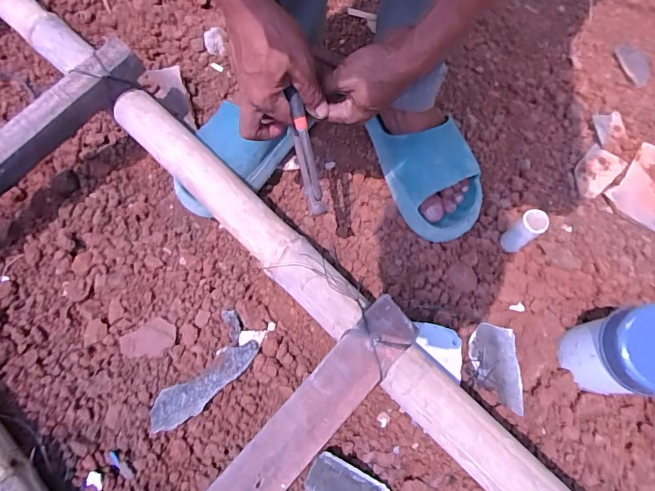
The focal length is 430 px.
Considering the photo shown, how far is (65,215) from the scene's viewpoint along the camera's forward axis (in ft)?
1.958

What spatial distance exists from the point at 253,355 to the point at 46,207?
1.190 feet

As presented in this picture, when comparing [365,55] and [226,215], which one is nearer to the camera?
[365,55]

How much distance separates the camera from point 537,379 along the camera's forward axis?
55.9 centimetres

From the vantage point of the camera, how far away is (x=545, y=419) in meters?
0.551

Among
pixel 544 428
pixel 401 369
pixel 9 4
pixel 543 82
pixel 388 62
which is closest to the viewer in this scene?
pixel 388 62

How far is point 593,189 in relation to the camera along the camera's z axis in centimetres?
67.2

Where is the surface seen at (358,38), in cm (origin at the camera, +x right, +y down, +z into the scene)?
(5.3, -36.1, 75.9)

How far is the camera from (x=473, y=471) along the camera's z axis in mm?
431

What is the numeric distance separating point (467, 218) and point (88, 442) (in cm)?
55.4

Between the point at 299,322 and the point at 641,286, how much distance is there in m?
0.480

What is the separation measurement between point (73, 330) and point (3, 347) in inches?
3.12

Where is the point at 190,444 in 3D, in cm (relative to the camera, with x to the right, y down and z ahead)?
(-16.4, 23.7, 51.3)

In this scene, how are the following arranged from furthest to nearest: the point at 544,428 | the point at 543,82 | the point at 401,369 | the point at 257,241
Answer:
1. the point at 543,82
2. the point at 544,428
3. the point at 257,241
4. the point at 401,369

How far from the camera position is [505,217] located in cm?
64.4

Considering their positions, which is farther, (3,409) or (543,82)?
(543,82)

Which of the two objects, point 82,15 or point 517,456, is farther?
point 82,15

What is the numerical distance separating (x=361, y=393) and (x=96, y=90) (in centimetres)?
46.8

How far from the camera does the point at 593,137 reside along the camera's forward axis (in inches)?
27.74

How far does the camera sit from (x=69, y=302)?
22.54 inches

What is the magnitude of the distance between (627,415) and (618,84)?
0.532m

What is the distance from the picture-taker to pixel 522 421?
544mm

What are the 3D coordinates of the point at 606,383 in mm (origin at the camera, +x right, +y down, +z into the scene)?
(326, 162, 517)
